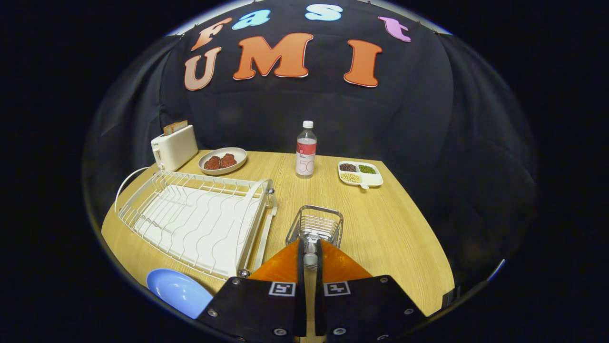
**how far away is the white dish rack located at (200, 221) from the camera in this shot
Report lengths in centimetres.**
27.5 cm

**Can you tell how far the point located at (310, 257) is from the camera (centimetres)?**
11.3 cm

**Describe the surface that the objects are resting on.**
The objects are on a light wood-grain table.

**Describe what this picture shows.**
A fisheye view shows a gripper over a wooden table holding a dish rack, a toaster, a plate of food, a bottle, a divided tray, a wire basket and a blue dish, with colorful letters on a black curtain behind.

